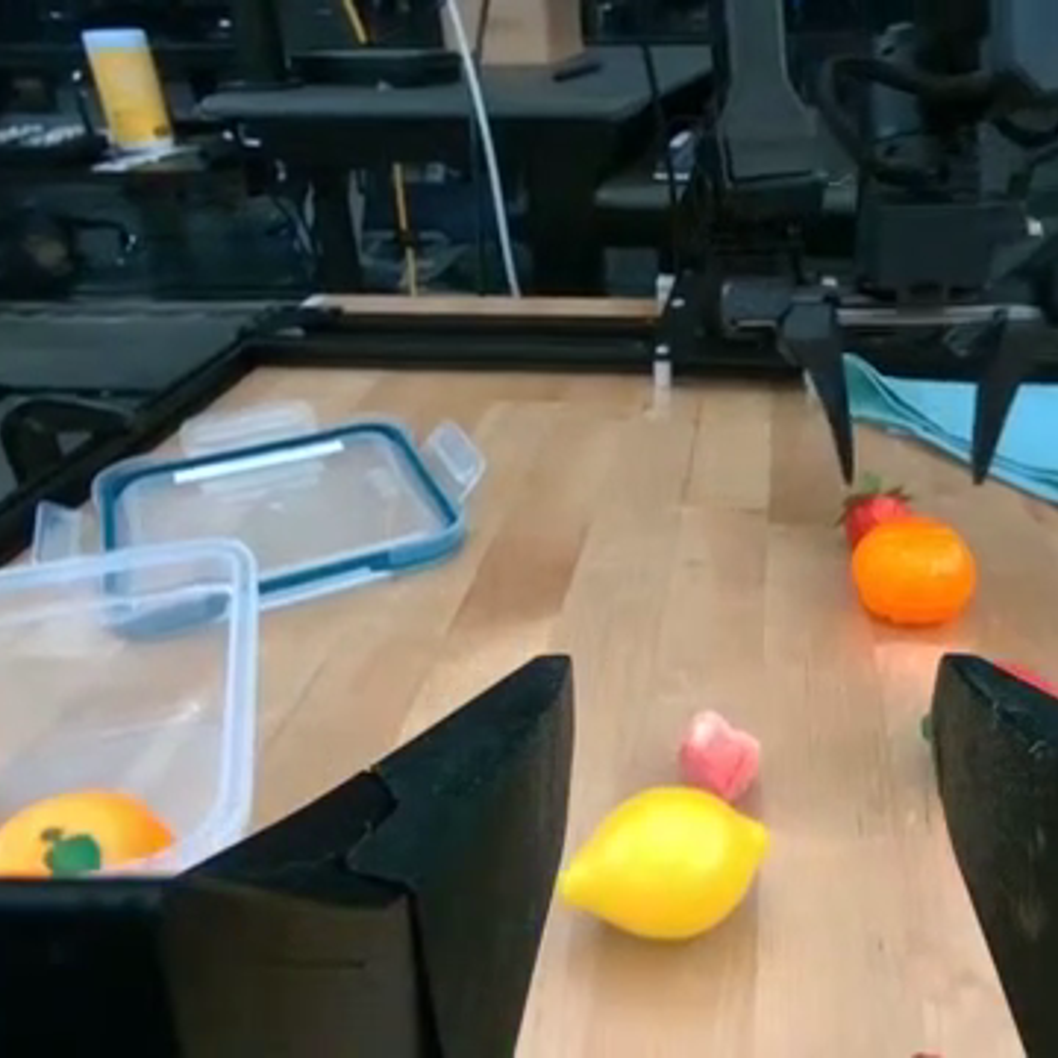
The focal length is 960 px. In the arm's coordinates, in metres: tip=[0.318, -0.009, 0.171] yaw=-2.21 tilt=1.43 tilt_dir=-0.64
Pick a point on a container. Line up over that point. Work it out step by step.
Container: at (80, 656)
Spot straight below the gripper: below the image
Offset right in the image: about -0.267 m
Offset up in the image: about 0.249 m
Image right, in the arm's axes = (cos(yaw), sin(yaw)) = (cos(-2.21), sin(-2.21)) = (-0.597, -0.803)
Image up, in the arm's axes = (-sin(yaw), cos(yaw)) = (0.803, -0.597)
Move = offset right * image right + offset up * image up = -0.267 * (-0.597, -0.803) + 0.249 * (0.803, -0.597) = (0.359, 0.066) m
Target = tip + move = (0.318, -0.009) + (0.359, 0.066) = (0.677, 0.057) m
Length of the move = sqrt(0.359^2 + 0.066^2) = 0.365 m
Lined up before the move (within 0.02 m)? 0.365 >= 0.02, so no
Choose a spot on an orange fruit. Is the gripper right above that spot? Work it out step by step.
Orange fruit: at (86, 833)
Spot straight below the gripper: below the image
Offset right in the image: about -0.173 m
Offset up in the image: about 0.104 m
Image right, in the arm's axes = (cos(yaw), sin(yaw)) = (cos(-2.21), sin(-2.21)) = (-0.597, -0.803)
Image up, in the arm's axes = (-sin(yaw), cos(yaw)) = (0.803, -0.597)
Move = offset right * image right + offset up * image up = -0.173 * (-0.597, -0.803) + 0.104 * (0.803, -0.597) = (0.187, 0.077) m
Target = tip + move = (0.318, -0.009) + (0.187, 0.077) = (0.505, 0.068) m
Length of the move = sqrt(0.187^2 + 0.077^2) = 0.202 m
Lined up (within 0.02 m)? 0.202 >= 0.02, so no
